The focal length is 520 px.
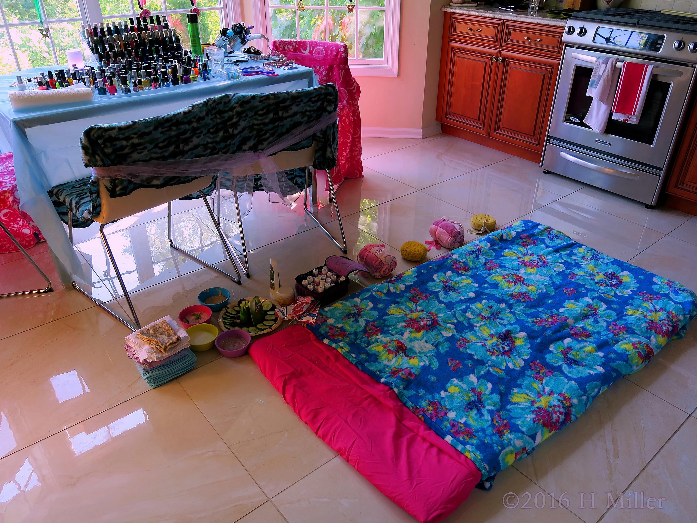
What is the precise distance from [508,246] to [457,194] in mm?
722

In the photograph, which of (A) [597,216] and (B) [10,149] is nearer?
(B) [10,149]

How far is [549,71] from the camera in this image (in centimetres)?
341

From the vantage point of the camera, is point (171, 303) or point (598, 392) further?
point (171, 303)

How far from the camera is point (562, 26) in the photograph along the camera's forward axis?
324 cm

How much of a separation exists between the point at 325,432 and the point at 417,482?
343mm

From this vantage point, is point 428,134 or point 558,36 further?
point 428,134

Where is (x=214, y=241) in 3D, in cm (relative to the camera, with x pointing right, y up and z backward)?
(-71, 11, -279)

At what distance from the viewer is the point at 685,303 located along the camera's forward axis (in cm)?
220

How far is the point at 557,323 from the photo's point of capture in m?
2.11

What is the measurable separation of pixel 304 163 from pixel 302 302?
2.27 feet

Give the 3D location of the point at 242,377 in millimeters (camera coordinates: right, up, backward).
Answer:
(-390, -431, -1941)

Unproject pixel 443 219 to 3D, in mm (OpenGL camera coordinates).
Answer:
(508, 225, -2788)

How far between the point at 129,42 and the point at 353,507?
2.53 meters

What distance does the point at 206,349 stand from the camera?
2.06 meters

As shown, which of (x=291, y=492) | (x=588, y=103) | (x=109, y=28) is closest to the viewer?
(x=291, y=492)

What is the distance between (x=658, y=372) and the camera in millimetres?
1969

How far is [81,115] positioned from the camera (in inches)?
85.9

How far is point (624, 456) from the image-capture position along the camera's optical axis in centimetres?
166

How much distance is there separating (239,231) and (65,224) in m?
0.82

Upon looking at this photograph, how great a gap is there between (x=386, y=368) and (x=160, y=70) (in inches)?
71.3

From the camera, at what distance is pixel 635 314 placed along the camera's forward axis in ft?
7.10

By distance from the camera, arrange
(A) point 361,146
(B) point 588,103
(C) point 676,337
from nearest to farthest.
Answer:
(C) point 676,337 → (B) point 588,103 → (A) point 361,146
